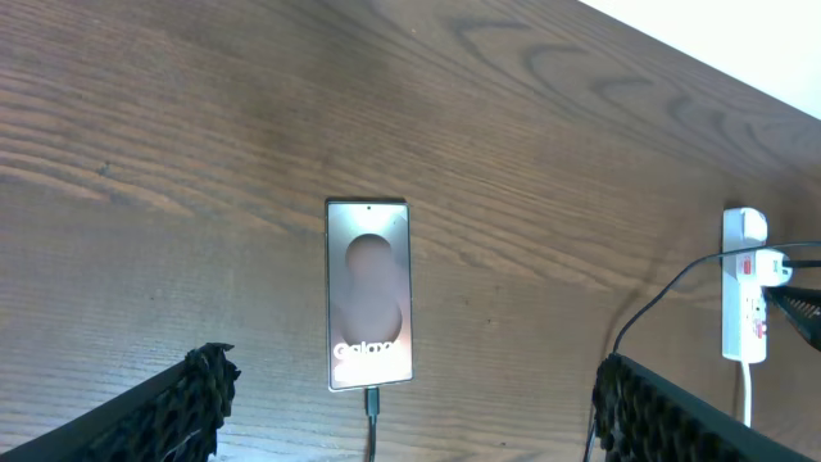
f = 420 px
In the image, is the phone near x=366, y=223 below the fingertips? no
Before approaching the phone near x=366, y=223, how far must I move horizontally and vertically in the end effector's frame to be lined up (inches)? left: 1.7 in and down: 3.4 in
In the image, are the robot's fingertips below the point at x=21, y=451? no
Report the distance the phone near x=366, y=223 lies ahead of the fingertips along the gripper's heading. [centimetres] 27.0 cm
